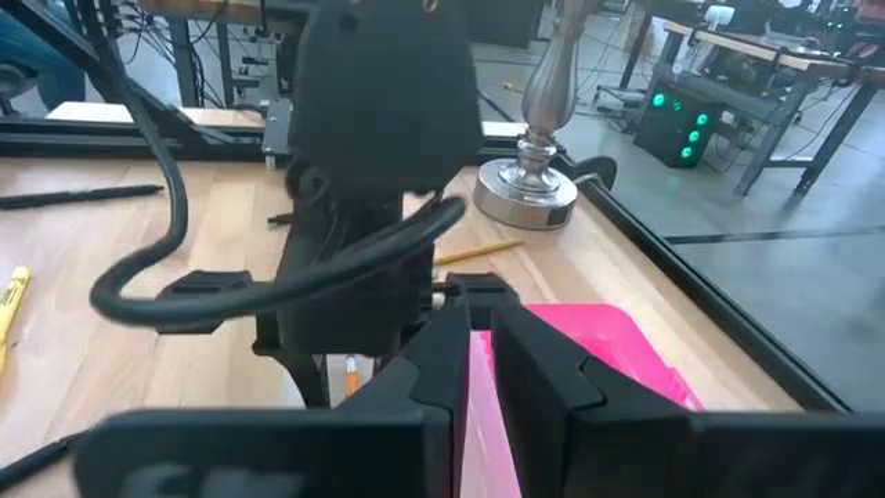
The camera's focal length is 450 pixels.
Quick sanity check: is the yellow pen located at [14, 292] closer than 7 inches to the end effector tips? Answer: Nope.
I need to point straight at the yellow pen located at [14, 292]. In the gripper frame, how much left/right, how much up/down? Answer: Left: 13.2 inches, then down: 3.8 inches.
